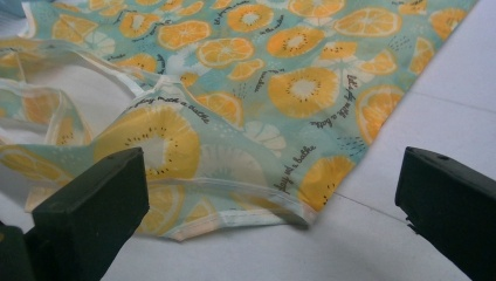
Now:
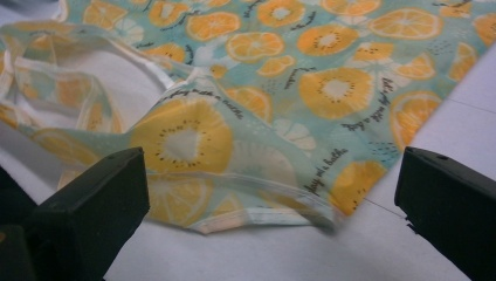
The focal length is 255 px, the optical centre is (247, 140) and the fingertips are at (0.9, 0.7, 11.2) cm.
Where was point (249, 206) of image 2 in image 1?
[222, 209]
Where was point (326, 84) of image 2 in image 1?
[294, 85]
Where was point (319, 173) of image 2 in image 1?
[288, 171]
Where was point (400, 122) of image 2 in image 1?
[366, 116]
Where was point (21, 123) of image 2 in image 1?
out of view
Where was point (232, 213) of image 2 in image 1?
[205, 218]
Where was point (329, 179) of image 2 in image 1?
[297, 176]
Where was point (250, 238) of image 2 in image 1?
[226, 241]
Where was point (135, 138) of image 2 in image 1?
[99, 149]
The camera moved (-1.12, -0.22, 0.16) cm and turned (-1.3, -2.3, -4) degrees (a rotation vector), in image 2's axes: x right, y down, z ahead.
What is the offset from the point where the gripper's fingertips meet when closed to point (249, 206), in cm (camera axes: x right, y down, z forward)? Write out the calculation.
In image 1: (222, 209)
Lens distortion: small
With the camera's turn undone = (222, 209) rotated by (1.3, 2.3, 4) degrees = (228, 201)
Shift in x = 228 - 249 = -21 px
Pixels from centre = 228 - 247 = -19 px
Depth = (focal length * move right - pixels from centre * move ahead) / shift = (255 * (-1.12) - (-19) * 0.16) / (-21) = (-285.6 - (-3.04)) / (-21) = -282.56 / (-21) = 13.5 cm
Right of the camera = (x - centre x) * depth / focal length = (249 - 247) * 13.5 / 255 = 0.1 cm
Down from the camera = (y - centre y) * depth / focal length = (206 - 140) * 13.5 / 255 = 3.5 cm
Offset = (right, down, depth) - fingertips = (0.1, 3.5, 13.5) - (0.9, 0.7, 11.2) = (-0.8, 2.8, 2.3) cm
Between the fingers? no
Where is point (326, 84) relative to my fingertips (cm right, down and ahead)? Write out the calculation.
In image 1: (294, 85)
Lens distortion: small
With the camera's turn undone = (294, 85) rotated by (1.3, 2.3, 4) degrees = (309, 82)
Shift in x = 309 - 326 = -17 px
Pixels from centre = 309 - 247 = 62 px
Depth = (focal length * move right - pixels from centre * move ahead) / shift = (255 * (-1.12) - 62 * 0.16) / (-17) = (-285.6 - 9.92) / (-17) = -295.52 / (-17) = 17.4 cm
Right of the camera = (x - centre x) * depth / focal length = (326 - 247) * 17.4 / 255 = 5.4 cm
Down from the camera = (y - centre y) * depth / focal length = (84 - 140) * 17.4 / 255 = -3.8 cm
Offset = (right, down, depth) - fingertips = (5.4, -3.8, 17.4) - (0.9, 0.7, 11.2) = (4.5, -4.5, 6.2) cm
Between the fingers? no
